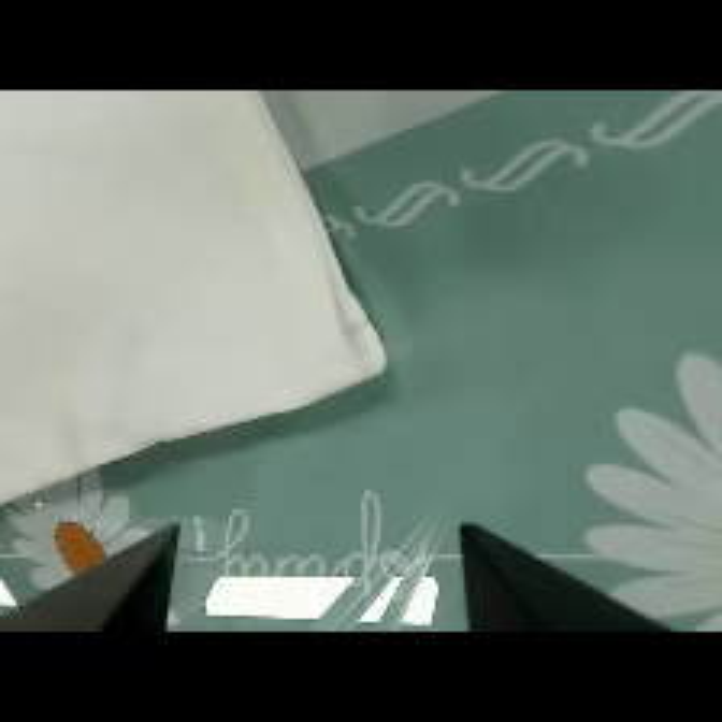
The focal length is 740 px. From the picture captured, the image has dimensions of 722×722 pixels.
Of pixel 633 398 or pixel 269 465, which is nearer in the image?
pixel 633 398

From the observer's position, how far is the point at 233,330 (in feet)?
0.929

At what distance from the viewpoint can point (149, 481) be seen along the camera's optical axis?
34.9cm

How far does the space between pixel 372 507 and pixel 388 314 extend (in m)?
0.079

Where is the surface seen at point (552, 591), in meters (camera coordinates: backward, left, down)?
(-0.150, -0.049, 0.039)

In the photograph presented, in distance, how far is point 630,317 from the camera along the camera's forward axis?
0.692 ft

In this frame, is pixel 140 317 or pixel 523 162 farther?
pixel 140 317

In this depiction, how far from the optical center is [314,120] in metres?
0.237

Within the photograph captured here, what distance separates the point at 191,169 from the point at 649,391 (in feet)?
0.556

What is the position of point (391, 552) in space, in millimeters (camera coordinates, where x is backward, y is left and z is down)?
(-288, -30, 59)

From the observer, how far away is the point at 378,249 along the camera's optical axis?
243 millimetres

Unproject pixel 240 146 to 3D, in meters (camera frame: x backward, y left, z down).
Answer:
(-0.250, 0.025, -0.086)

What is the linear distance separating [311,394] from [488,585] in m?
0.118

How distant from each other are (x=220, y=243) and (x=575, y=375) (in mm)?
132

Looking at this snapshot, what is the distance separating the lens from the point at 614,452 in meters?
0.228

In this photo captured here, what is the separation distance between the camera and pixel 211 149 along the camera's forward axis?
0.842ft

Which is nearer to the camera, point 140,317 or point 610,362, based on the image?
point 610,362

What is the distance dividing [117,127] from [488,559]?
0.204 metres

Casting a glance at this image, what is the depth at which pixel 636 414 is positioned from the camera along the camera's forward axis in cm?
22.0

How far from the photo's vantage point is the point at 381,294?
0.249m

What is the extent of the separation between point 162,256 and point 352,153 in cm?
9.1
